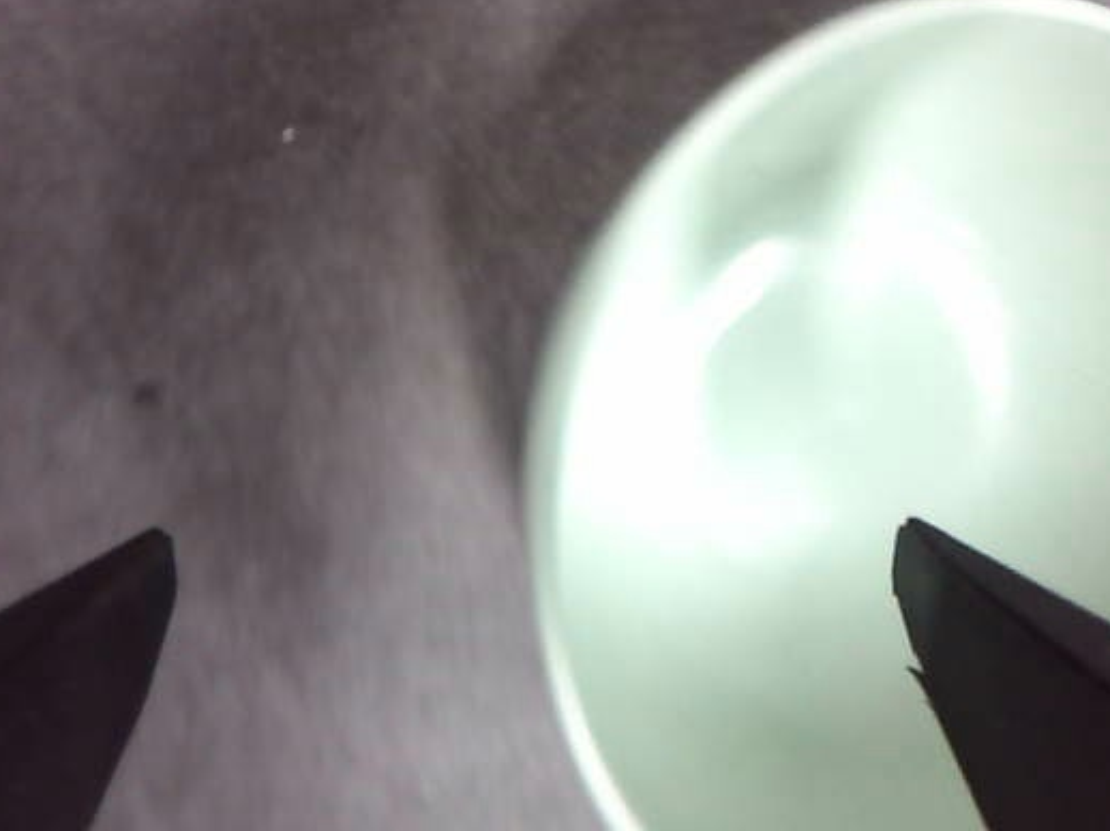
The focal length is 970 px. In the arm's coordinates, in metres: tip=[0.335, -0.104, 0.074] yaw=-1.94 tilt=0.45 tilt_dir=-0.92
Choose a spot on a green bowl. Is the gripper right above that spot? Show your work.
Green bowl: pixel (901, 285)
Where the gripper would land: (541, 547)
Offset right in the picture ≈ 0.079 m
Offset up in the picture ≈ 0.037 m
Picture right, in the arm's axes = (cos(yaw), sin(yaw)) = (cos(-1.94), sin(-1.94)) = (-0.361, -0.933)
Picture up, in the arm's axes = (-sin(yaw), cos(yaw)) = (0.933, -0.361)
Move = offset right × picture right + offset up × picture up = 0.079 × (-0.361, -0.933) + 0.037 × (0.933, -0.361) = (0.006, -0.087) m
Goal = tip + move = (0.335, -0.104) + (0.006, -0.087) = (0.341, -0.191) m
Distance to move = √(0.006² + (-0.087)²) = 0.087 m
Lined up (within 0.02 m)? 0.087 ≥ 0.02, so no
